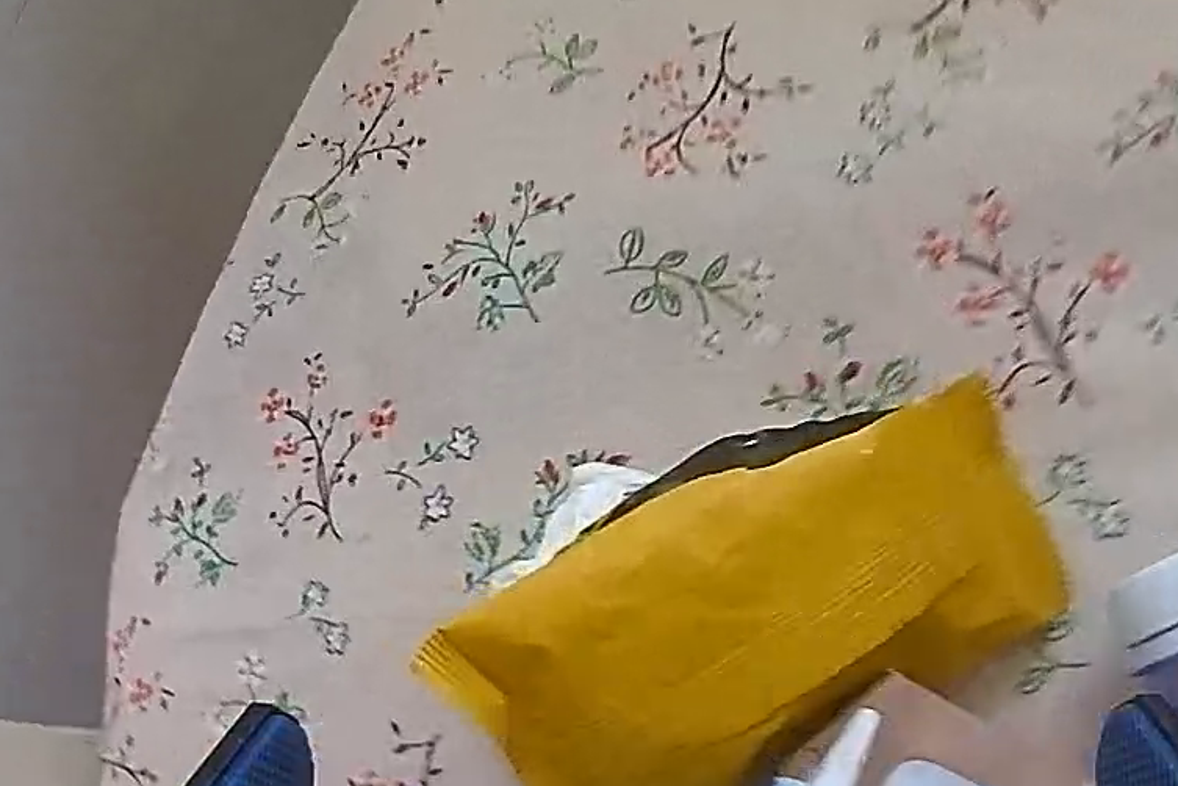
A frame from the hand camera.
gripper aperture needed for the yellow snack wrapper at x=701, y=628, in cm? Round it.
Maybe 6 cm.

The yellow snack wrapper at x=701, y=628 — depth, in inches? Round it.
The camera is 7 in from the yellow snack wrapper at x=701, y=628.

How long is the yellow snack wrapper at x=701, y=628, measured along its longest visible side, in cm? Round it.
Probably 12 cm.

